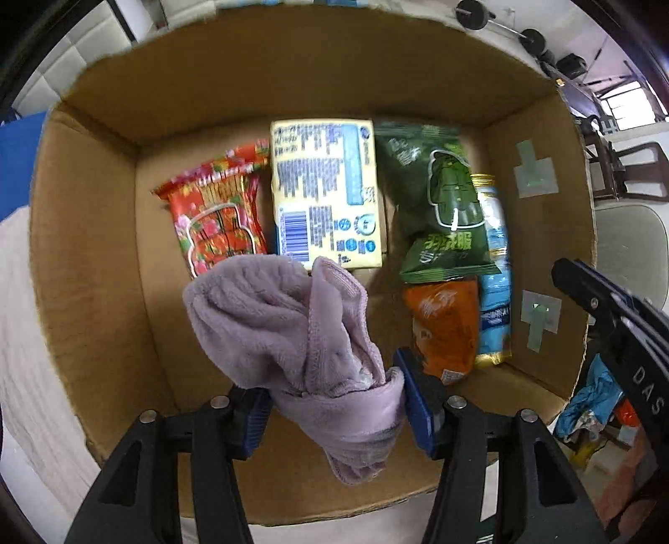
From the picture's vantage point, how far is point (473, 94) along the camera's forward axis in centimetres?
13.5

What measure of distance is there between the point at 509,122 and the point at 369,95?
0.396 ft

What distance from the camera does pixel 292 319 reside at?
0.265 feet

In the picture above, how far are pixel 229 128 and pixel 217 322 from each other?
167 mm

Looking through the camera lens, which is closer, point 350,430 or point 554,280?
point 350,430

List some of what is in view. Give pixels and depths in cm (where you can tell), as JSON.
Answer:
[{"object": "red snack bag", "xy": [218, 218], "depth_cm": 15.3}, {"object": "lilac towel", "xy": [293, 335], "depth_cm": 8.0}, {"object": "open cardboard box", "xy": [84, 260]}, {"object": "orange bag", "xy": [443, 327], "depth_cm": 17.2}, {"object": "green snack bag", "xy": [439, 201], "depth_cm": 16.2}, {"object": "yellow tissue pack", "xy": [326, 193], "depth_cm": 14.8}]

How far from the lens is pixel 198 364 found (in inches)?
7.03

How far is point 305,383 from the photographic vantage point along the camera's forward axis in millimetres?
81

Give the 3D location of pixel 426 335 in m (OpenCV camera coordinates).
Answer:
(0.068, 0.036, 0.180)

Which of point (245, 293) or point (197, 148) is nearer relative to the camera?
point (245, 293)

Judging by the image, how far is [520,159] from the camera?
150 mm

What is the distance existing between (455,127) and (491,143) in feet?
0.122

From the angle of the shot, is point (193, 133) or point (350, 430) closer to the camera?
point (350, 430)

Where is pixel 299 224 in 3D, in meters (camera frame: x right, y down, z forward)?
(-0.021, -0.037, 0.147)

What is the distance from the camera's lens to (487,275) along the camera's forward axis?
0.173m

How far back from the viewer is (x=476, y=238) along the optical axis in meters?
0.165

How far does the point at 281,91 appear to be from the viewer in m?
0.133

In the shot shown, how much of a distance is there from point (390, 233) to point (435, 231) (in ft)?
0.121
